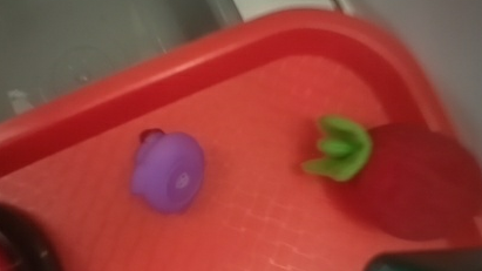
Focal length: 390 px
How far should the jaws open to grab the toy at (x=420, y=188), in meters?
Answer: Around 0.041 m across.
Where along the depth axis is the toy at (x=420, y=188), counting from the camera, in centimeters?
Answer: 14.1 cm.
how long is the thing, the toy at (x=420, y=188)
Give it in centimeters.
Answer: I'd guess 6.5 cm.
